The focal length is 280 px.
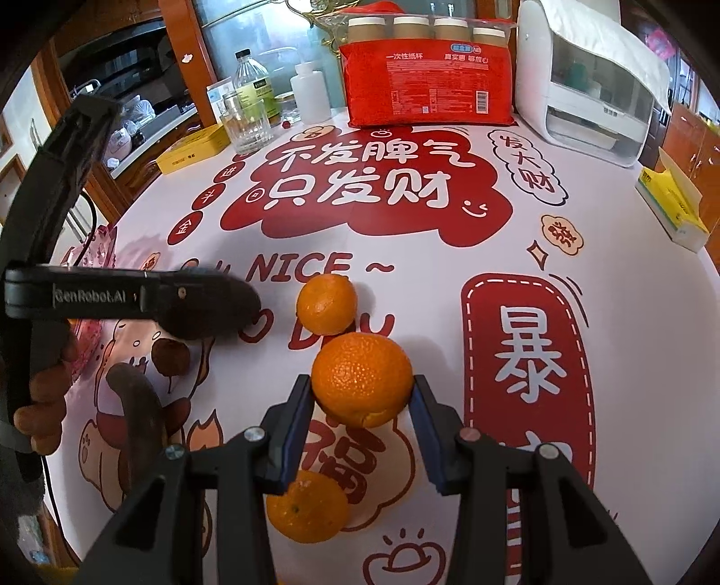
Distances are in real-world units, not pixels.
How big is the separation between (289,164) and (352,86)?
16.3cm

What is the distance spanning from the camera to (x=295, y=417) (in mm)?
83

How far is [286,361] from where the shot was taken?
17.6cm

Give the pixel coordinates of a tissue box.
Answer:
(675, 207)

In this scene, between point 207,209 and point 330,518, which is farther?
point 207,209

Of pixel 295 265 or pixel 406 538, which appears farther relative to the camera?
pixel 295 265

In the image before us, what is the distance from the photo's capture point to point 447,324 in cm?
17.5

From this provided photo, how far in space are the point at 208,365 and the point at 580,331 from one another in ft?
0.92

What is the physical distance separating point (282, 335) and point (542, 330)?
183mm

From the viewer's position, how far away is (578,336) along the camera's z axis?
15.3cm

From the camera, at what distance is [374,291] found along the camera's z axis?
0.647 ft

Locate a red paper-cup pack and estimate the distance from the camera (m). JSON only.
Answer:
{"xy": [427, 81], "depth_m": 0.296}

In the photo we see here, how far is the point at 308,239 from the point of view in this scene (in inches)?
9.38

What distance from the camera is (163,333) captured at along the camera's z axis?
0.20 m

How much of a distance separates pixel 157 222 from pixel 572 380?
528mm

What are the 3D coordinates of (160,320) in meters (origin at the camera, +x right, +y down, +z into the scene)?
(-0.104, 0.005, 0.115)

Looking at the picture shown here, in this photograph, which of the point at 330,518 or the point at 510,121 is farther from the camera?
the point at 510,121

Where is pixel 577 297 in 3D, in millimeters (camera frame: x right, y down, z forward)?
(172, -10, 169)

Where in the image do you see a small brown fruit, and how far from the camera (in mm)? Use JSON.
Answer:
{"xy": [168, 355], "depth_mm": 166}

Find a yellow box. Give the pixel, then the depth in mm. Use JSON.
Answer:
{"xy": [194, 150], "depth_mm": 421}

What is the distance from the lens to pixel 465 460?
6.6cm
